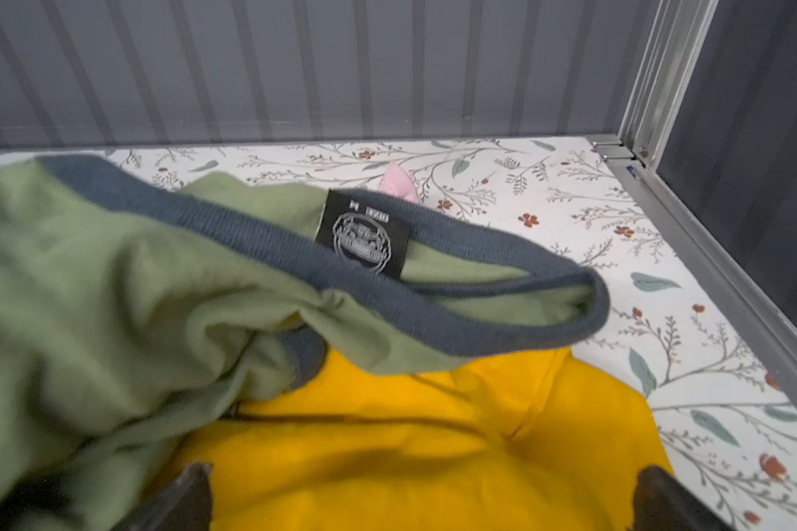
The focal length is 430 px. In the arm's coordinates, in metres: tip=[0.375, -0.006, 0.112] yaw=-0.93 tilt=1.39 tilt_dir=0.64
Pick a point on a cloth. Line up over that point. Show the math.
Cloth: at (71, 308)
Spot straight below the gripper: (417, 515)
Gap right in the picture ≈ -0.078 m
Gap up in the picture ≈ 0.024 m
Picture right, in the arm's axes = (cos(yaw), sin(yaw)) = (cos(-0.93), sin(-0.93)) = (0.598, -0.802)
Picture up, in the arm's axes = (-sin(yaw), cos(yaw)) = (0.802, 0.598)
Move = gap right * picture right + gap up * picture up = -0.078 * (0.598, -0.802) + 0.024 * (0.802, 0.598) = (-0.027, 0.077) m
Target = tip + move = (0.375, -0.006) + (-0.027, 0.077) = (0.348, 0.071) m
Distance to move = sqrt((-0.027)^2 + 0.077^2) = 0.082 m
Already lined up (within 0.02 m)? 0.082 >= 0.02, so no
